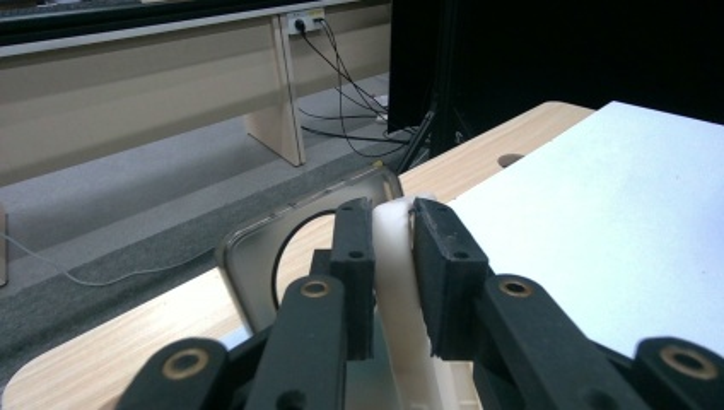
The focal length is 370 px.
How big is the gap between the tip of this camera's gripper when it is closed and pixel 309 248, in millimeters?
271

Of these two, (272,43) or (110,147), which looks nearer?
(110,147)

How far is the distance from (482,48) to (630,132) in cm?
94.1

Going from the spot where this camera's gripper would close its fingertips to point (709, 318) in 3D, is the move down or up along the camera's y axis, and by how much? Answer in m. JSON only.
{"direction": "down", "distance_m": 0.075}

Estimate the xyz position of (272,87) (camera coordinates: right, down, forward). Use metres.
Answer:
(-0.370, -0.486, 1.531)

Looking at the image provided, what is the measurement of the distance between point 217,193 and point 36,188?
94.2cm

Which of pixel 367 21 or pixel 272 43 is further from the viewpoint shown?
pixel 367 21

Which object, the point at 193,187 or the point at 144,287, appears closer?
the point at 144,287

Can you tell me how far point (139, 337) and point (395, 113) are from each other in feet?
4.602

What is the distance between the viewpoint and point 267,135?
6.221 ft

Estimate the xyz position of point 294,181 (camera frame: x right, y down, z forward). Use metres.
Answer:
(-0.307, -0.107, 1.697)

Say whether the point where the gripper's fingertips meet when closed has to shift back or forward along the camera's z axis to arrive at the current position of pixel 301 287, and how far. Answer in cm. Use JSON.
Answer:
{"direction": "back", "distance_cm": 4.3}

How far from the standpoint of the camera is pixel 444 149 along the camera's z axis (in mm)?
1572

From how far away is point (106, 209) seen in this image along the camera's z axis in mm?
1606

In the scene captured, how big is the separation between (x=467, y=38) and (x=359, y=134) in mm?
822

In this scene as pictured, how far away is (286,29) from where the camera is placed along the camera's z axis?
1.423 m

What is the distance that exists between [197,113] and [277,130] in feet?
1.422

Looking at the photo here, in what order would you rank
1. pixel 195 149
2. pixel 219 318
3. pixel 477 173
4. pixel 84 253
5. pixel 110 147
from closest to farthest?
1. pixel 219 318
2. pixel 477 173
3. pixel 110 147
4. pixel 84 253
5. pixel 195 149

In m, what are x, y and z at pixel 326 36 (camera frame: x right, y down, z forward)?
(-0.143, -0.696, 1.524)

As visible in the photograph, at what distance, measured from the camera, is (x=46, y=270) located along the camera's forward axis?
1335mm

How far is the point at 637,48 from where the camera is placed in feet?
3.209

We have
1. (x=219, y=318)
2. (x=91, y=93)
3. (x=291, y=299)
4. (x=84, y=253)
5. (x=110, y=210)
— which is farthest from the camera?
(x=110, y=210)

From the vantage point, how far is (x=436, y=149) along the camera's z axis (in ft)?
5.177

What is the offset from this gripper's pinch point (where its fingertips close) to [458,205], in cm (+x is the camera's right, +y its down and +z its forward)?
(9.2, -0.7, 27.5)

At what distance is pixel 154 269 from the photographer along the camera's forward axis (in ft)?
4.281

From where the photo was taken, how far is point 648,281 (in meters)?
0.298

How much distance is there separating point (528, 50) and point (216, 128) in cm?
173.4
